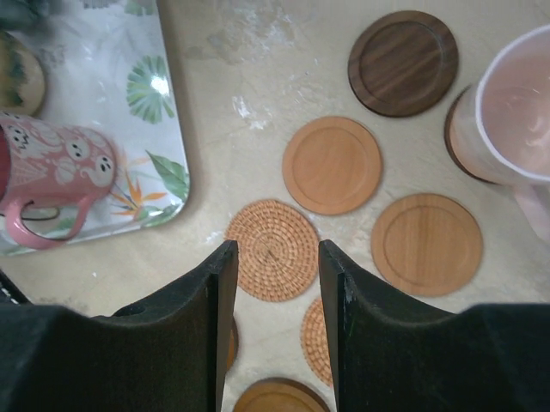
**Which side of the image centre is crowded by the speckled off-white ceramic mug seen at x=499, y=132, left or right?**
right

**Rotate the picture 90 degrees clockwise. Does the speckled off-white ceramic mug end up below or above the pink cup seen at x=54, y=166?**
below

**Of the gripper's left or right sides in the wrist camera view, which one has the pink cup?**
left

